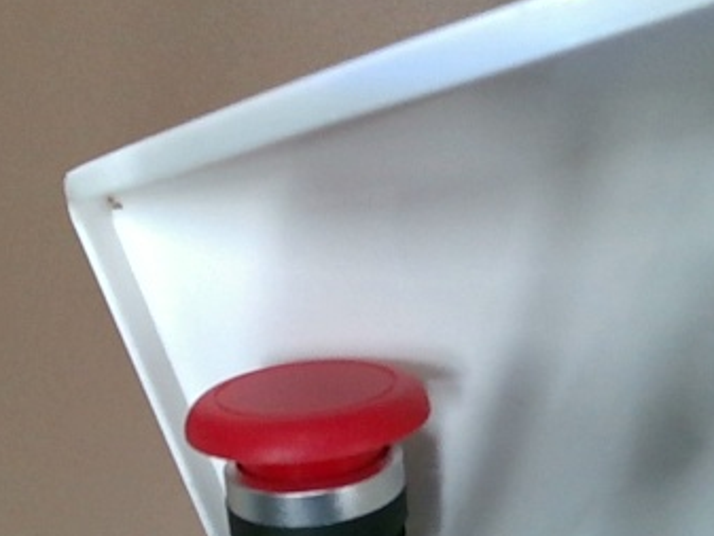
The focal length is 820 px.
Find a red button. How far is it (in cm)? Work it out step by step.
Location: (301, 426)
Opposite edges: (187, 425), (420, 425)
Size in pixels = 420 - 187 = 233 px
Actual size ≈ 3.7 cm
Depth = focal length · actual size / size in pixels = 820 · 3.7 / 233 = 13.0 cm
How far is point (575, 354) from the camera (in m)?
0.15
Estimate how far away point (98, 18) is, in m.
0.28
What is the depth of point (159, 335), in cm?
16.4
